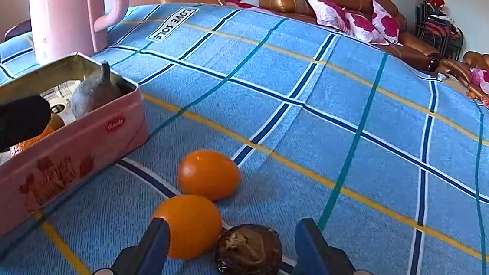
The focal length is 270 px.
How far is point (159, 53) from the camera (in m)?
0.339
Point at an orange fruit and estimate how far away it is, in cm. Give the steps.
Position in the image: (192, 218)
Edges: (178, 195), (202, 253)
Apparent size = sqrt((202 - 178)^2 + (253 - 195)^2) = 63 px
Physical size ≈ 3.3 cm
Distance = focal length * physical size / apparent size = 270 * 3.3 / 63 = 14.1 cm
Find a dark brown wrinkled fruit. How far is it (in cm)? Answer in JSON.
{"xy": [248, 252], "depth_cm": 12.8}
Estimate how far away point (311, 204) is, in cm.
18.0
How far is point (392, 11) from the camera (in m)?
2.413
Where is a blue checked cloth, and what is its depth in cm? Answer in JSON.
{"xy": [412, 177], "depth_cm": 20.1}
